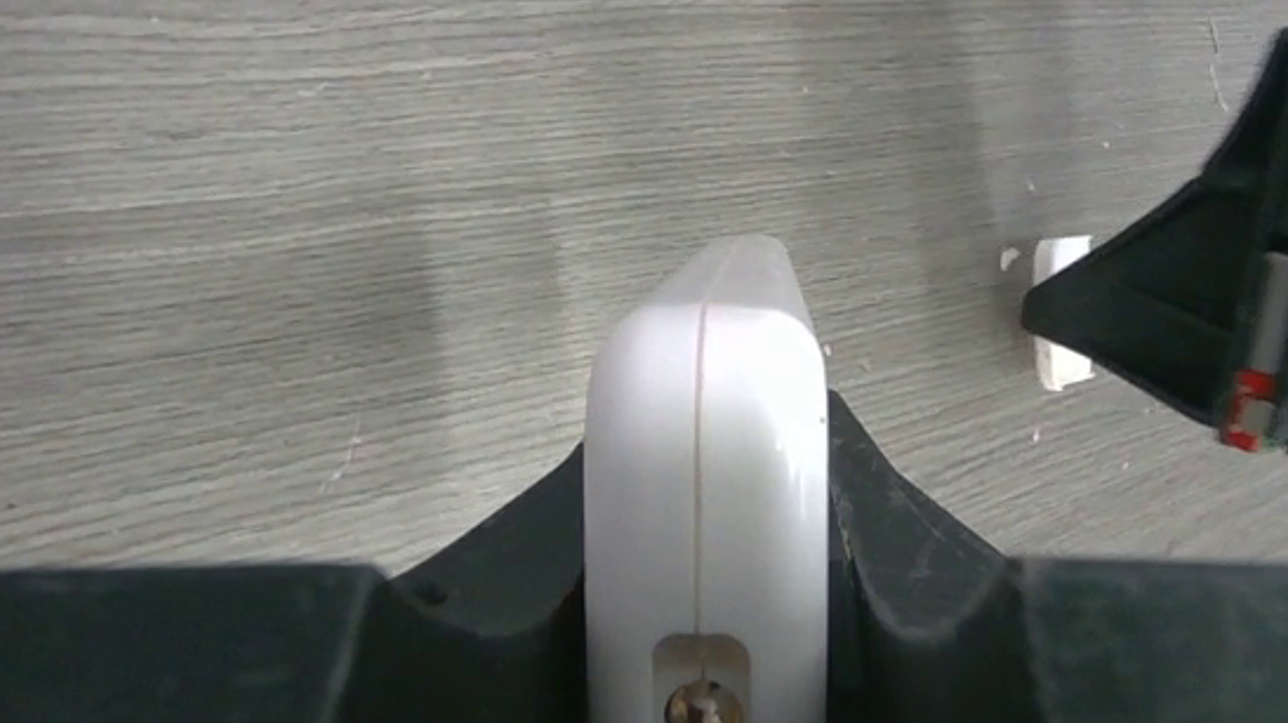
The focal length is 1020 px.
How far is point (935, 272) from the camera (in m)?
0.332
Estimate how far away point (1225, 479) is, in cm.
41.1
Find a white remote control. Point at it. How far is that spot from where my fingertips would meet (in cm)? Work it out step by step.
Where the fingertips would meet: at (722, 408), depth ≈ 14.9 cm
White remote control: at (702, 349), depth ≈ 6.9 cm
Ahead = object depth - fingertip depth = 6.9 - 14.9 = -8.0 cm
Right of the fingertips ≈ 0.0 cm
Down from the fingertips ≈ -1.4 cm
Distance = sqrt(ahead^2 + right^2 + down^2) = sqrt((-8.0)^2 + 0.0^2 + (-1.4)^2) = 8.1 cm
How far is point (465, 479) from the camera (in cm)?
24.9
